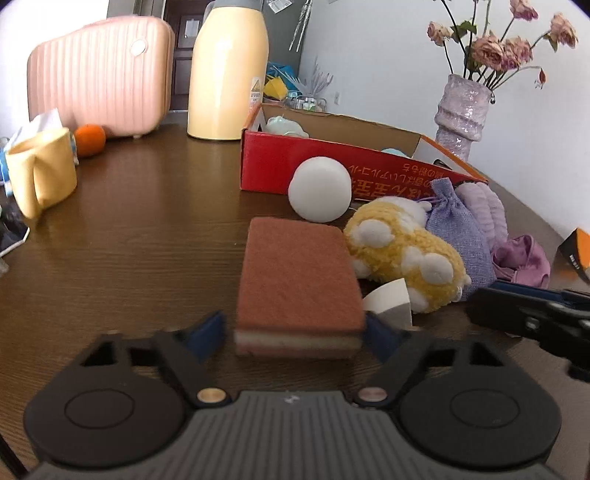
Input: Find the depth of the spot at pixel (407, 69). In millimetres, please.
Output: 1012 millimetres
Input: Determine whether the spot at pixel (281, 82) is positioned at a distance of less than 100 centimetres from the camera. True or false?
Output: false
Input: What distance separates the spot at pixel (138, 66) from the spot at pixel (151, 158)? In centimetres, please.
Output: 18 centimetres
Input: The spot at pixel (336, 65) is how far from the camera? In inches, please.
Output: 68 inches
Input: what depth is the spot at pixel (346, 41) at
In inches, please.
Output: 60 inches
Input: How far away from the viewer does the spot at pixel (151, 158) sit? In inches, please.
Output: 14 inches
